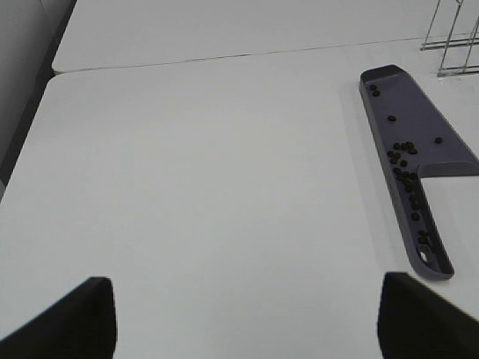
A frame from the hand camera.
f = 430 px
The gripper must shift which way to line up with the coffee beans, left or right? Right
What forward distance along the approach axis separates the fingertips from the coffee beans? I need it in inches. 14.0 inches
